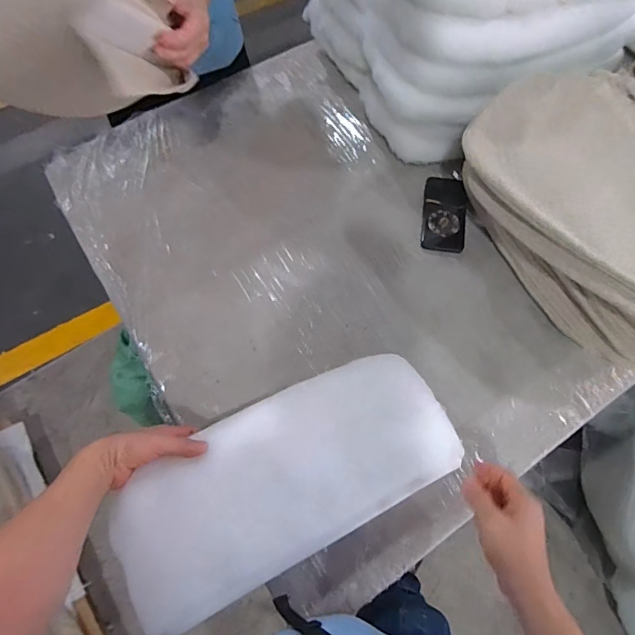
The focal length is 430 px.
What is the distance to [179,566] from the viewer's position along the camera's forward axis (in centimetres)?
54.1

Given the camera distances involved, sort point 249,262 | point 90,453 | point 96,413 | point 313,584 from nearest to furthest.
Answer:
point 90,453 < point 313,584 < point 249,262 < point 96,413

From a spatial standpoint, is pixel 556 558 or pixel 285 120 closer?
pixel 285 120

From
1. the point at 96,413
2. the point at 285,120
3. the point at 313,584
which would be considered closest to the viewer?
the point at 313,584

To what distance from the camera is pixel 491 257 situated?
2.567ft

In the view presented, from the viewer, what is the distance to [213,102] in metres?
0.99

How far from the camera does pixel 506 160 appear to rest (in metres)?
0.63

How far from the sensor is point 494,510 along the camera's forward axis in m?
0.46

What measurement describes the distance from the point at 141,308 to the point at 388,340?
433 millimetres

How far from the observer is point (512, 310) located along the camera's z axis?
2.426ft

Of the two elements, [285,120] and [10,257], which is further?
[10,257]

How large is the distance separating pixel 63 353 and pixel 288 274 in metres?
1.21

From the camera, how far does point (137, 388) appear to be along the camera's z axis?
34.20 inches

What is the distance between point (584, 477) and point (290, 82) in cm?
135.2

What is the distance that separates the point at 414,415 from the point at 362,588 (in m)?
0.25

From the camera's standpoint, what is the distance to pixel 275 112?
38.13 inches

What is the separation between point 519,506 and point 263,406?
0.37 m

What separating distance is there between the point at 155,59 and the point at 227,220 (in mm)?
267

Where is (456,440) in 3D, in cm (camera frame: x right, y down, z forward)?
(20.7, 18.3, 61.9)

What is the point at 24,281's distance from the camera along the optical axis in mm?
1743

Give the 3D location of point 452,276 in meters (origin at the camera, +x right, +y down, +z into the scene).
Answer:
(0.249, -0.073, 0.777)

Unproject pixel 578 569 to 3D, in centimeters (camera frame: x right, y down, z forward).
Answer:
(76.0, 73.5, 116.4)

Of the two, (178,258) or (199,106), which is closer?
(178,258)
